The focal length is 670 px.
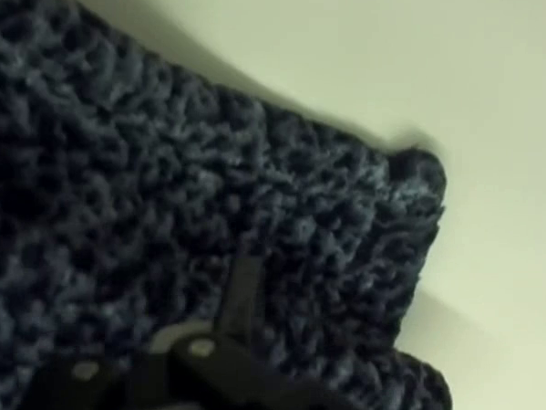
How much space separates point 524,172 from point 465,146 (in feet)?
0.093

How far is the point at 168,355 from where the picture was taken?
0.117m

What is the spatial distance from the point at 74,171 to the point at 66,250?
0.108 feet

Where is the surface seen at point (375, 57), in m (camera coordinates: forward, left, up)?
(0.240, -0.037, 0.054)

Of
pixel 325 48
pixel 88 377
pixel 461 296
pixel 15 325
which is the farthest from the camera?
pixel 461 296

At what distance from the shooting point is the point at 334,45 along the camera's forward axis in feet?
0.776

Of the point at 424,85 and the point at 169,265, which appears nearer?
the point at 169,265

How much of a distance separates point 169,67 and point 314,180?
0.212 feet

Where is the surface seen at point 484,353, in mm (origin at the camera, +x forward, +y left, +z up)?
(288, -93, -65)

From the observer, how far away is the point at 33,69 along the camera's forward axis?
0.630 ft

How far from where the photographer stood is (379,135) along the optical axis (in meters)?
0.250

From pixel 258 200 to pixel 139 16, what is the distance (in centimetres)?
7.5

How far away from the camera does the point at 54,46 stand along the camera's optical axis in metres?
0.194

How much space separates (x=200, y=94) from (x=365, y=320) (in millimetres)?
106

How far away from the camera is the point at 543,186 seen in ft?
0.870

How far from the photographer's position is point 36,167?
0.639ft

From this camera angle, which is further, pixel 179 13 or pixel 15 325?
pixel 179 13

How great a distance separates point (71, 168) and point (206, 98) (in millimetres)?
51

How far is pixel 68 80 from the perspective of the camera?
7.89 inches

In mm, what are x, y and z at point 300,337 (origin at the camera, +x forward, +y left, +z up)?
(222, -9, -44)

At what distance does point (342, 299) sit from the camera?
0.255m

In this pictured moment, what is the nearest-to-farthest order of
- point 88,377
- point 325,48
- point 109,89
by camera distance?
point 88,377, point 109,89, point 325,48

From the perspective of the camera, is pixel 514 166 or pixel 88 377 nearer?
pixel 88 377
